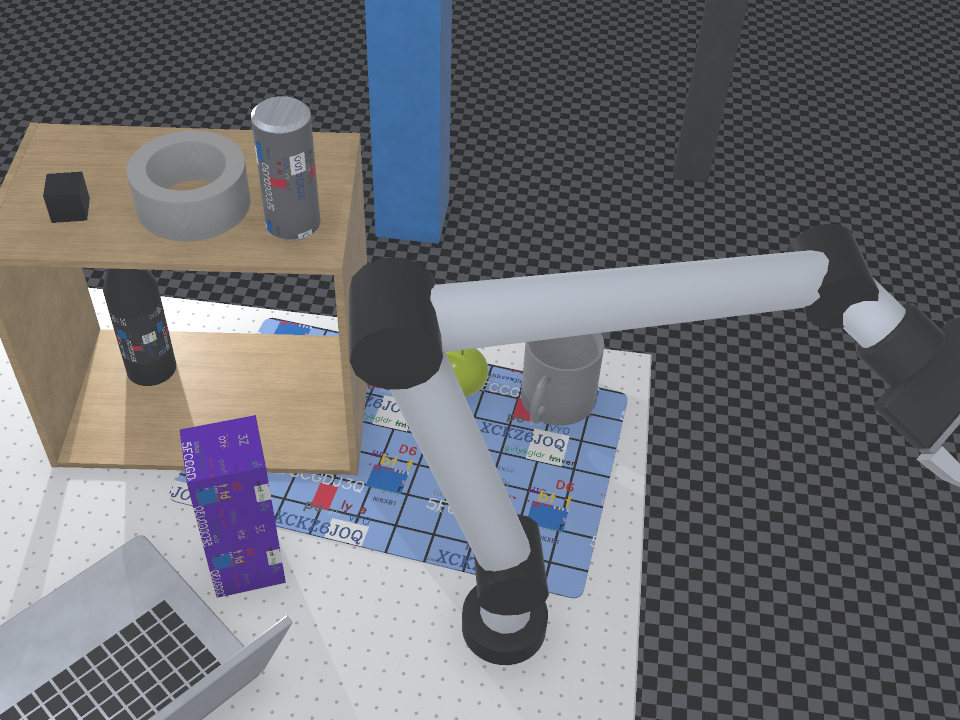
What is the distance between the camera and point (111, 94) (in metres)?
3.136

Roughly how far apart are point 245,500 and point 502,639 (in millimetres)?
290

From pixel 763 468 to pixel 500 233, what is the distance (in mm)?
874

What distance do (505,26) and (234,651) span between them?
2623mm

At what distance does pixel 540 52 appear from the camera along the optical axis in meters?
3.341

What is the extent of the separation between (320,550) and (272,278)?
149.4 cm

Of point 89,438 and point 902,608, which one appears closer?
point 89,438

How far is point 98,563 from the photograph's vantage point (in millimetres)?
1228

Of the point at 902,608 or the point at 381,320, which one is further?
the point at 902,608

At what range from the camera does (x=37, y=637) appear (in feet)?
3.828

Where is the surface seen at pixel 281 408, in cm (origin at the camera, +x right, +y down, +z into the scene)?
(-23.7, 5.8, 138.2)

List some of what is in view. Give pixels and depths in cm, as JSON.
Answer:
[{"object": "cube", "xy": [66, 197], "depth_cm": 110.3}, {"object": "mug", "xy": [561, 386], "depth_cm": 133.7}]

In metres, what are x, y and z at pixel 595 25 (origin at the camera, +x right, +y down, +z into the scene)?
(0.344, -0.997, 3.449)

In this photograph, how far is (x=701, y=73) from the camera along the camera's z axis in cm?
272.6

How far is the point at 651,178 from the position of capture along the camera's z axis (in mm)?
2963

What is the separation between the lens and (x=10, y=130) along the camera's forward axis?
301.5 centimetres

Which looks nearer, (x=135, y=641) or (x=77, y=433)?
(x=135, y=641)

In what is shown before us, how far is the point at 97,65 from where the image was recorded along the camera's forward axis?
3227 mm
